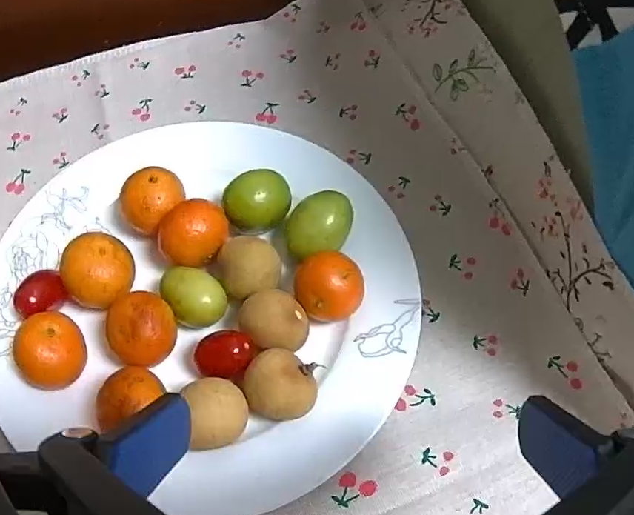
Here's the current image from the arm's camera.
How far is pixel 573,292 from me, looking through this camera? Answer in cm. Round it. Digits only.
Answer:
21
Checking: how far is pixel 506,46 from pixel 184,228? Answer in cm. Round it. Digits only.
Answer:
17
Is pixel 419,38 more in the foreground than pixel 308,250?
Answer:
No.
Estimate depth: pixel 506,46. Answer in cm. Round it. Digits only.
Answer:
24
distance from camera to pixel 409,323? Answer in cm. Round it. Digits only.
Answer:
23
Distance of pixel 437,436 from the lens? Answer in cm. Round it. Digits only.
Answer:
21
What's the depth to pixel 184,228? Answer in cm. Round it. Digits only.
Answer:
24
